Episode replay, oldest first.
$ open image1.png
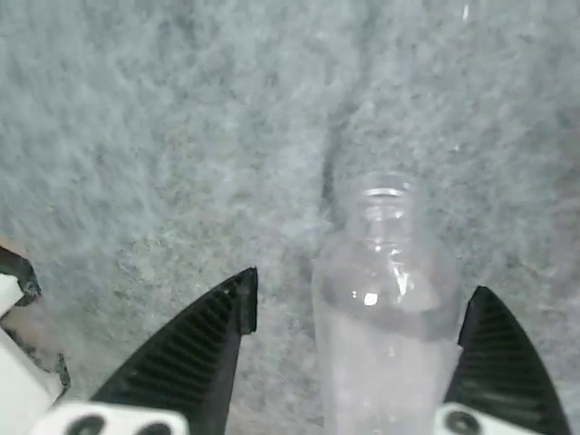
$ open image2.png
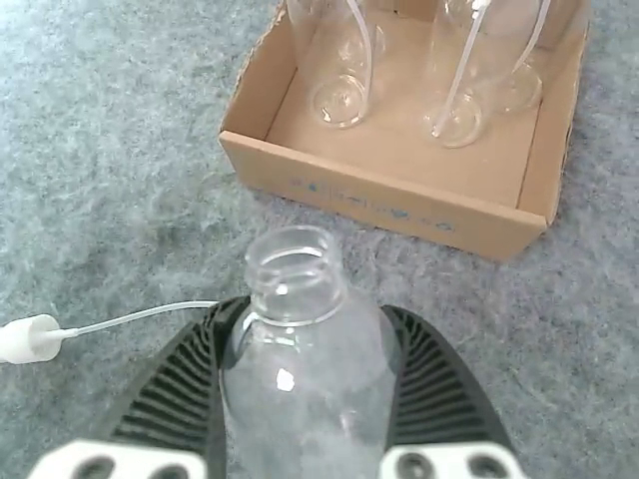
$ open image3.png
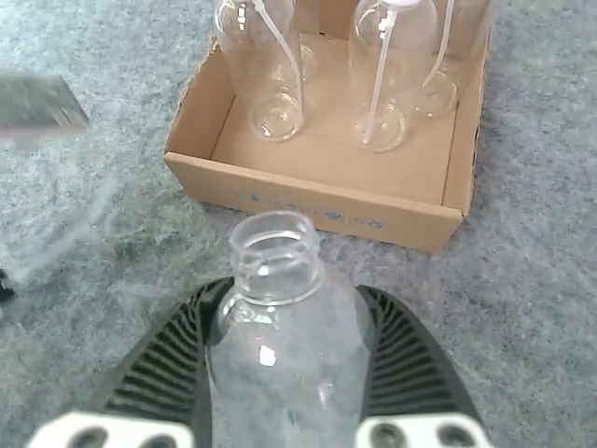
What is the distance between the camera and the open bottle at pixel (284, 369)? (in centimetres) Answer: 10.8cm
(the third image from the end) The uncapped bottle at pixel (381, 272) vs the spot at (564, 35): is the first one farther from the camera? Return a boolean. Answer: True
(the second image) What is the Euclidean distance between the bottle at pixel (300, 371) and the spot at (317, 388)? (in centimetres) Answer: 0.6cm
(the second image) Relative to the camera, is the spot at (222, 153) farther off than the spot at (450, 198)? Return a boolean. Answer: True
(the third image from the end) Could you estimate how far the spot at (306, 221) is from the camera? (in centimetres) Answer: 13.7cm
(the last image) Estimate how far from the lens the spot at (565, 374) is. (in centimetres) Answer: 22.0cm
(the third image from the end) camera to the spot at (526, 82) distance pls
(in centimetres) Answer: 11.0cm
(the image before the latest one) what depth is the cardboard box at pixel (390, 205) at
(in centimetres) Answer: 22.4cm
